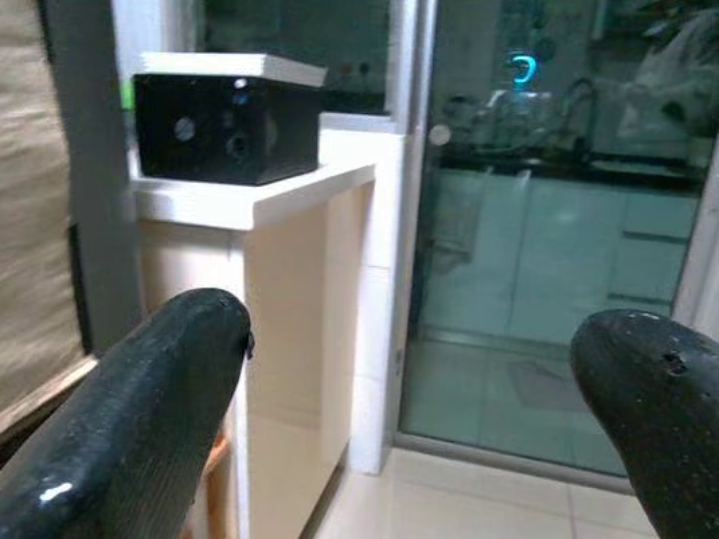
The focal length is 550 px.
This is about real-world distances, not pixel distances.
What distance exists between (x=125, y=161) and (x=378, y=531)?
93.4 cm

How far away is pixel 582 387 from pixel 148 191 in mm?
638

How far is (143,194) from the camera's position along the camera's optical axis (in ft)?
2.134

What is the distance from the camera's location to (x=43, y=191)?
0.422 metres

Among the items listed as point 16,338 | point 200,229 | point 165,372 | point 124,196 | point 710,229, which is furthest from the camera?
point 710,229

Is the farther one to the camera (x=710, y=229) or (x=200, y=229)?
(x=710, y=229)

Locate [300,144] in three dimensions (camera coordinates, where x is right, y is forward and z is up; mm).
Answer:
(-91, 844, 194)

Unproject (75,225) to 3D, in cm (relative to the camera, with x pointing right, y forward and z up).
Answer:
(-24.1, 46.4, 3.8)

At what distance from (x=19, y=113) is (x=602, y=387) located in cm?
43.9

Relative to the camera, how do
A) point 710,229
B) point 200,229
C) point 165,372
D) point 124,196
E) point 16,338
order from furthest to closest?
point 710,229, point 200,229, point 124,196, point 16,338, point 165,372

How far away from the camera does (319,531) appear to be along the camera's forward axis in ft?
3.676

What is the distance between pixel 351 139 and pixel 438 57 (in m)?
0.277

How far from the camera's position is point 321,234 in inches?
36.42

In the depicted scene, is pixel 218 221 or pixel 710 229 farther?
pixel 710 229

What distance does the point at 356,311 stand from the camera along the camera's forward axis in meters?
1.191

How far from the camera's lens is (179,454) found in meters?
0.073

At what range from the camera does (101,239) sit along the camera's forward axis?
0.500 m

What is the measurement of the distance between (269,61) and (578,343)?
2.262 feet

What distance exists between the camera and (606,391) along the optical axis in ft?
0.288

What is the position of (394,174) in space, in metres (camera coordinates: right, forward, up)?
(0.071, 1.101, 0.193)

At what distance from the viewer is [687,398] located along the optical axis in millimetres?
70

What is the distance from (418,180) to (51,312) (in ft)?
2.894

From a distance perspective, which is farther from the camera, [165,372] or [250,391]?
[250,391]
